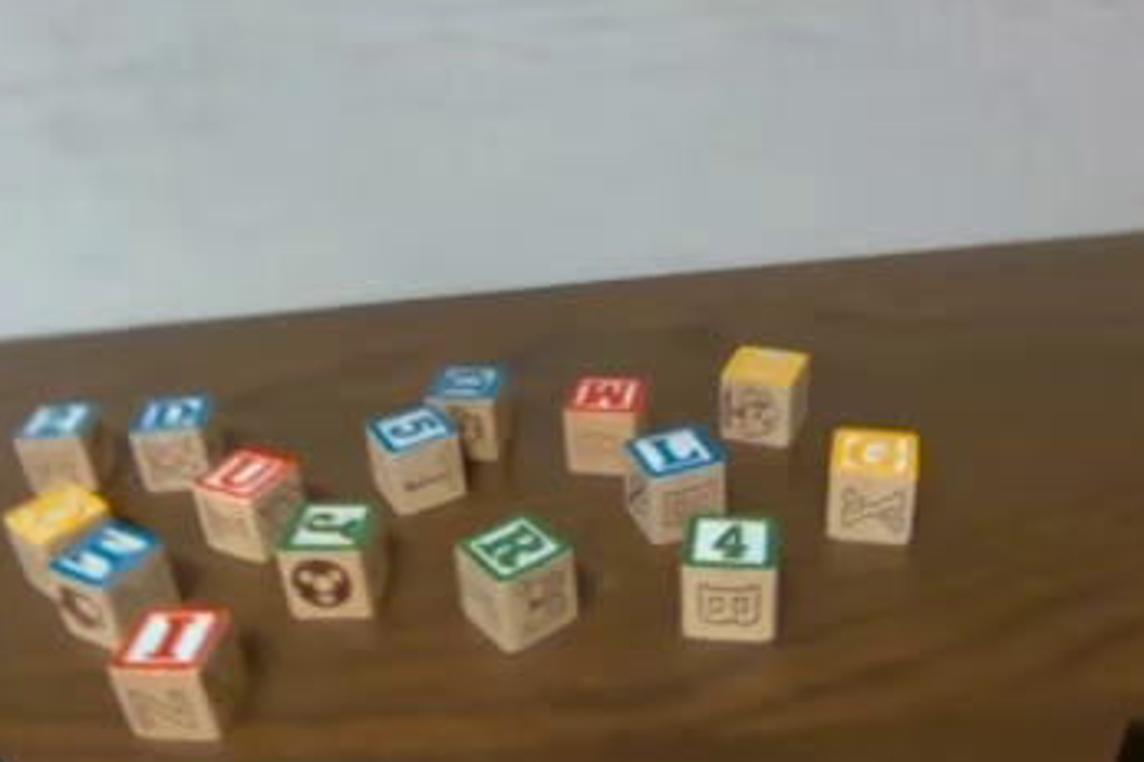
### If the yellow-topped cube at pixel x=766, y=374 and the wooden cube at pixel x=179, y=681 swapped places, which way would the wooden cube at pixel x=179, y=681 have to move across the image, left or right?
right

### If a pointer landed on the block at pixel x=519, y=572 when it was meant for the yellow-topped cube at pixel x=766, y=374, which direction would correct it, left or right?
right

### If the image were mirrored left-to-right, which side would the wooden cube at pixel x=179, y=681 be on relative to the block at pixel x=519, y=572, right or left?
right

